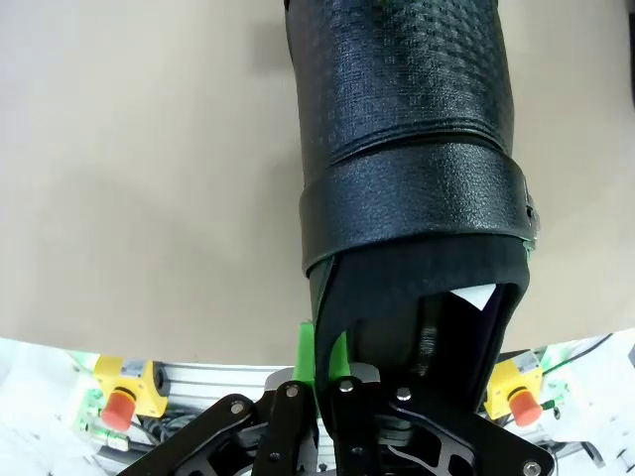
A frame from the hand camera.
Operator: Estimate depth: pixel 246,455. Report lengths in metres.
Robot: 0.096 metres
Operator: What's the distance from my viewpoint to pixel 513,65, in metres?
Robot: 0.144 metres
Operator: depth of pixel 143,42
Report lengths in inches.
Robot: 5.2 inches
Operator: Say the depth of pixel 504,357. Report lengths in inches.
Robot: 16.3 inches
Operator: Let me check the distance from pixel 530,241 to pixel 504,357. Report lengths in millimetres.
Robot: 396 millimetres
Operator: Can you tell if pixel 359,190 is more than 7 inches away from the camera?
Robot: Nope
